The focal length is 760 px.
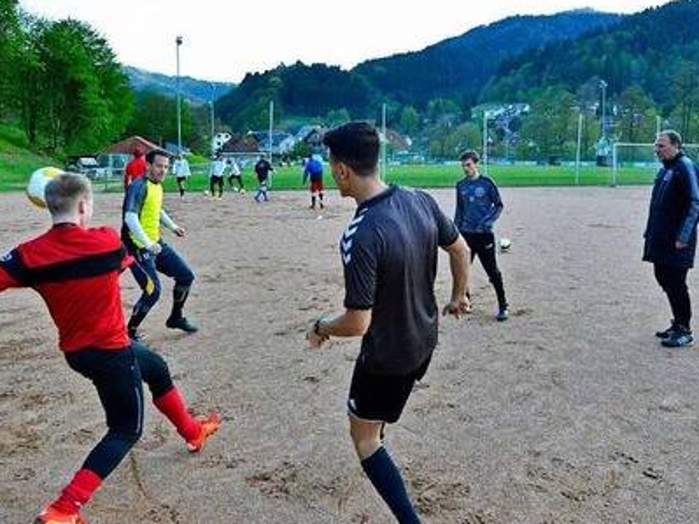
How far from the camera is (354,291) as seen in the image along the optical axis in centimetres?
303

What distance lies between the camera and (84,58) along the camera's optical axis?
7534cm

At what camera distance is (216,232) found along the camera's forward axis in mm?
18897

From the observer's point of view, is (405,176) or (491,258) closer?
(491,258)

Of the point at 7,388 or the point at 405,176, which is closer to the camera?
the point at 7,388

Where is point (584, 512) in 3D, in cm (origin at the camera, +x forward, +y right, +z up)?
(394, 125, -133)

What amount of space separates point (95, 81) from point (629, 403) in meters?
78.0

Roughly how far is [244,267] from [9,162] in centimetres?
4830

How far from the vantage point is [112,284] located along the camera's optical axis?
12.3 ft

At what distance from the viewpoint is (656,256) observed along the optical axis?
7145 millimetres

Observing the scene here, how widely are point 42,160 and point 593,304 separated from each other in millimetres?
61487

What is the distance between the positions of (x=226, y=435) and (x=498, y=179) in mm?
50198

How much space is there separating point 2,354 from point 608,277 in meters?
8.26

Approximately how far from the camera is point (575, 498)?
4094 millimetres

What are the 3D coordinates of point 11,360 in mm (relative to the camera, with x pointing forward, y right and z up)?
(7292, -3141, -916)

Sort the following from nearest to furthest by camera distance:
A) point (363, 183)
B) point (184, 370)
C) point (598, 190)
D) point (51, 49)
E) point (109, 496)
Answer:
point (363, 183)
point (109, 496)
point (184, 370)
point (598, 190)
point (51, 49)

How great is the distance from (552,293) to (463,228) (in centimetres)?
214

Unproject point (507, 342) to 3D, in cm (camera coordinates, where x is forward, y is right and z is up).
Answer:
(754, 159, -81)

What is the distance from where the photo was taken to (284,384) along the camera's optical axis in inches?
250

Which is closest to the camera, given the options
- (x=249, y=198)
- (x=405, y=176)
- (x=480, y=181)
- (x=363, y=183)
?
(x=363, y=183)

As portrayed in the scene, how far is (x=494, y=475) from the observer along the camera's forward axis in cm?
443

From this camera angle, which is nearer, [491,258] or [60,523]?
[60,523]

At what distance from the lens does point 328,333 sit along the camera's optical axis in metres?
3.18
